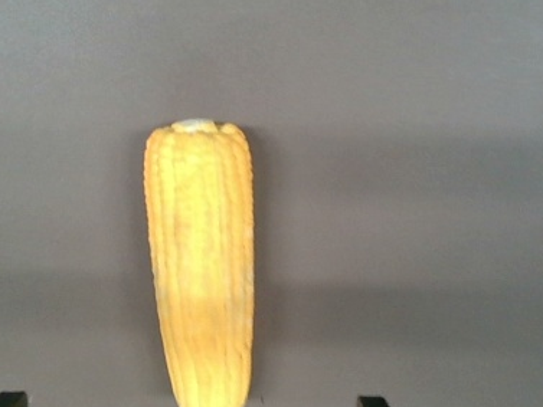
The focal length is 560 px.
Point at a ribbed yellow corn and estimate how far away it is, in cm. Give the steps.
Location: (196, 160)
Edges: (154, 275), (252, 271)
Size in pixels = √((252 - 154)² + (275 - 271)²) = 98 px
Actual size ≈ 4.7 cm
Depth = focal length · actual size / size in pixels = 560 · 4.7 / 98 = 26.9 cm
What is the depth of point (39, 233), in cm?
30.1
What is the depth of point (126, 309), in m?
0.310
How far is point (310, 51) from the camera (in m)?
0.273
